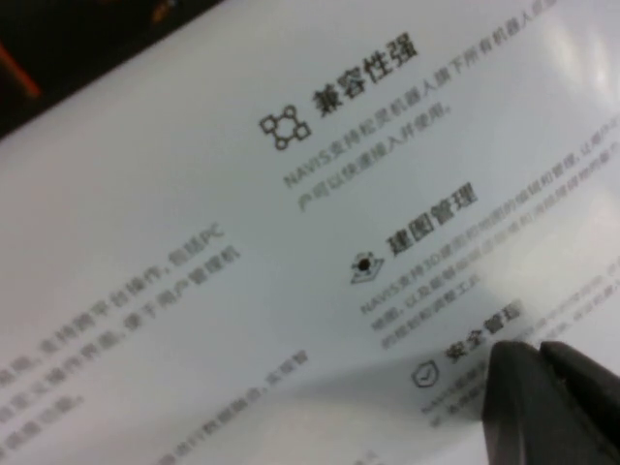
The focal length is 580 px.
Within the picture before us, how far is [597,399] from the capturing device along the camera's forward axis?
0.292ft

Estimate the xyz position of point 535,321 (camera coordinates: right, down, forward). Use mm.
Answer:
(53, 19, 136)

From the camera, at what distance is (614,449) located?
7.4 centimetres

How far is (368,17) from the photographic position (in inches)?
3.93

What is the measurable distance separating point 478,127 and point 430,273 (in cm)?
3.2

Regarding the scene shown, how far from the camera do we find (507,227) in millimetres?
130

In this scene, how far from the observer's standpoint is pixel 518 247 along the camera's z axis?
0.132 metres

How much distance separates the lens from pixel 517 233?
131 millimetres

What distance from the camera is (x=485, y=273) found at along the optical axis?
0.131 m

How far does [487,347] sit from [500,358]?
32mm

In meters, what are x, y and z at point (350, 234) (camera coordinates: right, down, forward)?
(0.009, -0.001, 0.118)

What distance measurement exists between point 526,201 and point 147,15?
0.087 m

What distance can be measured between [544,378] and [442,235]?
0.132ft

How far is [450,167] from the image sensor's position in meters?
0.123

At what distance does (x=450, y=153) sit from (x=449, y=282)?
0.092ft

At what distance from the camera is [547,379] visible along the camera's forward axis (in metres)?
0.094

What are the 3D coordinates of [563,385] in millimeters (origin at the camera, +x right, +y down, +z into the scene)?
(40, 23, 92)

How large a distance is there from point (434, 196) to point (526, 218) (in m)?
0.024
